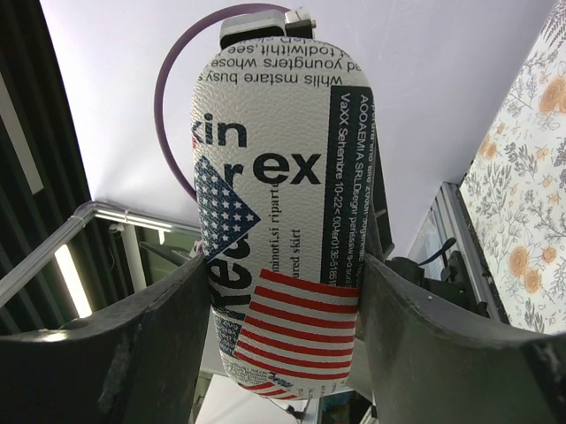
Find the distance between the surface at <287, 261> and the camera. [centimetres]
12.7 cm from the camera.

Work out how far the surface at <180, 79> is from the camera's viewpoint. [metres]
The depth is 0.729 m.

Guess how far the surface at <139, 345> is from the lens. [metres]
Looks like 0.074 m.

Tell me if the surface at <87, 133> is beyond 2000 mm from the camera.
no

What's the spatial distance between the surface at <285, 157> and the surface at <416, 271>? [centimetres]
Just about 48.8 cm.

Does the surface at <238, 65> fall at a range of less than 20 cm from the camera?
yes

